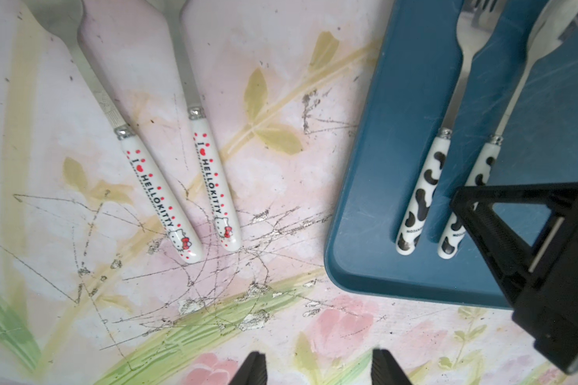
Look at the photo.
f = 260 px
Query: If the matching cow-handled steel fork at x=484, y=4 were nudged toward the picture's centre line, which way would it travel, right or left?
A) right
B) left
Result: B
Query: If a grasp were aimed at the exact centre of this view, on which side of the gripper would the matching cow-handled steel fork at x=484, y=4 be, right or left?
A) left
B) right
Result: B
